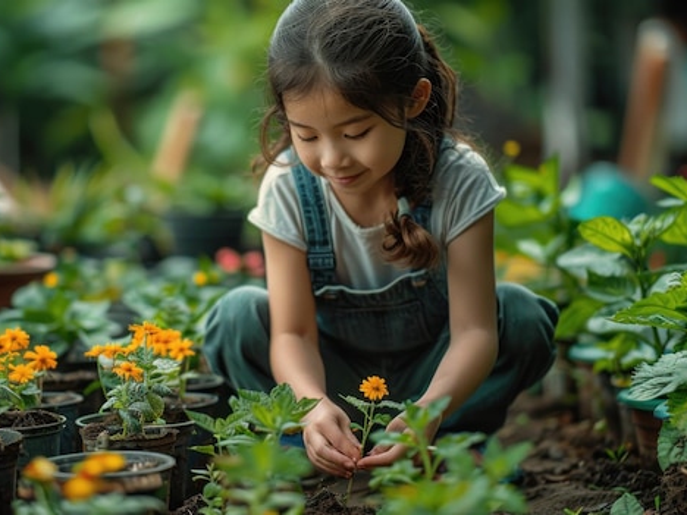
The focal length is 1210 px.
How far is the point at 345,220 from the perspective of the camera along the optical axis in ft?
8.34

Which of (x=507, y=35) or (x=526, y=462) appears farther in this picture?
(x=507, y=35)

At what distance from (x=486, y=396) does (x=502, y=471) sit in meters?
1.18

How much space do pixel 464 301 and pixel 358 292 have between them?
267 millimetres

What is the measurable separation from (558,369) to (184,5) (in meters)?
7.76

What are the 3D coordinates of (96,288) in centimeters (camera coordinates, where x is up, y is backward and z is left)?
(-10, -384, 79)

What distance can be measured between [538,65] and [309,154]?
9.45 meters

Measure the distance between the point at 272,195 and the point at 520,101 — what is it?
800 centimetres

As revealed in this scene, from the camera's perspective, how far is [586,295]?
2.79 m

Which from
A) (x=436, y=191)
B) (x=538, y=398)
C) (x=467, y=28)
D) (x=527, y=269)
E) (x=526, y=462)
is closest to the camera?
(x=436, y=191)

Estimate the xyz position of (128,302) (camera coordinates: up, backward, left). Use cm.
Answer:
(-12, -307, 55)

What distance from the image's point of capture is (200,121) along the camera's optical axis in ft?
33.0

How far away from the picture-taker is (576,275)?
10.1 feet

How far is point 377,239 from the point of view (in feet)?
8.31

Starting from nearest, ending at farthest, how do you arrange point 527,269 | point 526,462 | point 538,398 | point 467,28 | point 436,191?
point 436,191 → point 526,462 → point 538,398 → point 527,269 → point 467,28

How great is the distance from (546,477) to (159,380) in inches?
38.9

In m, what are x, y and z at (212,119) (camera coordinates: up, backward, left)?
(1.15, -10.05, 1.10)

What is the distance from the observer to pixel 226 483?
185 cm

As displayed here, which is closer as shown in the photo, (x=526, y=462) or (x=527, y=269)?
(x=526, y=462)

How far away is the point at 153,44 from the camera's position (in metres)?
10.7

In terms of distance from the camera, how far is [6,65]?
403 inches

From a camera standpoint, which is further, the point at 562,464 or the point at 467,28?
the point at 467,28

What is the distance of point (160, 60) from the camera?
10.6m
